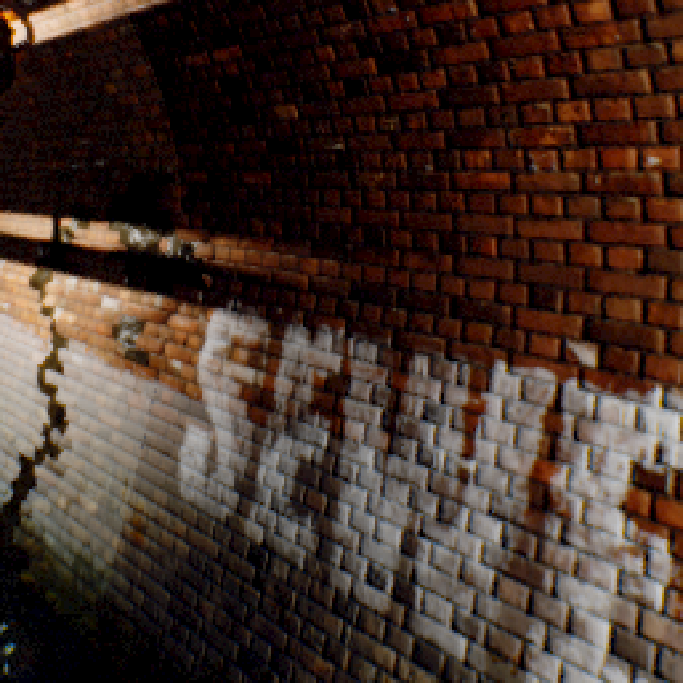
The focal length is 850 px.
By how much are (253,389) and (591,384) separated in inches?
77.6

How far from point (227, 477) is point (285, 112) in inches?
79.5

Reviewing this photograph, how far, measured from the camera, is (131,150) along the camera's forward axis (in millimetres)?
5728

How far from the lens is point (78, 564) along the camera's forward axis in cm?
580

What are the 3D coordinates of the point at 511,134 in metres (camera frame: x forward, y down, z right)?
(3.54, -0.87, 0.69)

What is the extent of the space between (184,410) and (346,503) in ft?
4.64

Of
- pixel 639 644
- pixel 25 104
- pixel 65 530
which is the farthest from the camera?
pixel 25 104

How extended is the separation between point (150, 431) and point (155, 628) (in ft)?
3.54

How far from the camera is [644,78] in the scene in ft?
10.1

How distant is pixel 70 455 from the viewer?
6110 mm

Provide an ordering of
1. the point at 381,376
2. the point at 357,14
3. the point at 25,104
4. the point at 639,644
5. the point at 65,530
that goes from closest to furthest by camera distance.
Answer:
the point at 639,644 < the point at 357,14 < the point at 381,376 < the point at 65,530 < the point at 25,104

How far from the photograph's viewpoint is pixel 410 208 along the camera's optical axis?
4047 mm

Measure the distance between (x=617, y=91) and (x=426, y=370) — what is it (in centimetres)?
149

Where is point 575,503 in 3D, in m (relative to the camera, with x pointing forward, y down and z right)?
(3.51, 0.54, 0.82)

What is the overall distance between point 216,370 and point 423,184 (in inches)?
72.4

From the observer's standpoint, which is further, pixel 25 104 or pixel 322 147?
pixel 25 104

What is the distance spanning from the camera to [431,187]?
12.9ft

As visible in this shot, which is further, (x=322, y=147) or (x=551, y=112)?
(x=322, y=147)

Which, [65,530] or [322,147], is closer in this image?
[322,147]

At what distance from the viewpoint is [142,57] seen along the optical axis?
16.8 ft

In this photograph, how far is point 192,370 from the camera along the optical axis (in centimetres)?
528

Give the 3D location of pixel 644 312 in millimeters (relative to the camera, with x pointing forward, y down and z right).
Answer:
(3334, -144, 1067)

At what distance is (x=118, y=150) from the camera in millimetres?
5861
